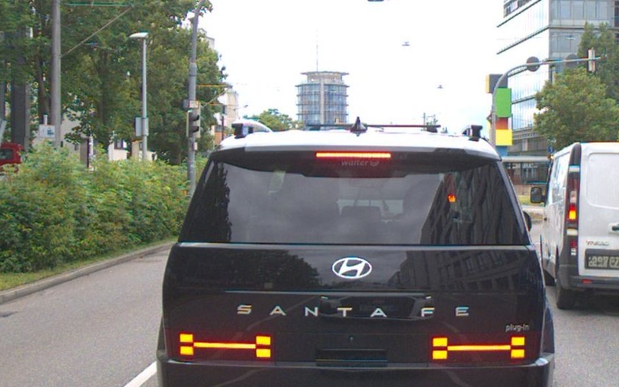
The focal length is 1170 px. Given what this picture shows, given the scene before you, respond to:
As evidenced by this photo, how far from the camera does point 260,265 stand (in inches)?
198

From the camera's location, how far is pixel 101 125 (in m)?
50.5

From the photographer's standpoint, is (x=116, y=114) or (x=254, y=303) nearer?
(x=254, y=303)

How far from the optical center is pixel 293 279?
4.98 m

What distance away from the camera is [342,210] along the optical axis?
22.4 feet

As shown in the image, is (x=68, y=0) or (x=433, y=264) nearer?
(x=433, y=264)

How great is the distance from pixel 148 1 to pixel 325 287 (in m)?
43.1

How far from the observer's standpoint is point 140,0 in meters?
46.9

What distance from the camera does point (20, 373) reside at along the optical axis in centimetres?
972

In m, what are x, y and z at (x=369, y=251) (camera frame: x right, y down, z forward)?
(0.25, 0.23, 4.90)

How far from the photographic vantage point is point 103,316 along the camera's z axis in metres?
13.9

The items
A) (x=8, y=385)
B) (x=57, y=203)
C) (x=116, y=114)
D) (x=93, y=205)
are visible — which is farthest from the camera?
(x=116, y=114)

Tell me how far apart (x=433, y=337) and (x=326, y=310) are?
0.45 meters

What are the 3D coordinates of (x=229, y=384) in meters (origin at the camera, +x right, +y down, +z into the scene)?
(-0.33, 0.75, 4.91)

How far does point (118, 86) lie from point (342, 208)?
147ft

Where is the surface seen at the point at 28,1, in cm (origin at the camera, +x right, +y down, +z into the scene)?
(-959, -627, 4095)

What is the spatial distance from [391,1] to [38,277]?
13.1m

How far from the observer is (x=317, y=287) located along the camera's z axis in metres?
4.84

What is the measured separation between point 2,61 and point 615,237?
1288 inches

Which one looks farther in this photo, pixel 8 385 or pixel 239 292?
pixel 8 385

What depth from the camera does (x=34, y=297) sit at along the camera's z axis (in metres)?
16.4

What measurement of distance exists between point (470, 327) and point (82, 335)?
25.7 ft

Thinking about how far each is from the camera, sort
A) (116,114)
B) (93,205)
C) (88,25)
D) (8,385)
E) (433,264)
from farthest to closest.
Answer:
(116,114), (88,25), (93,205), (8,385), (433,264)
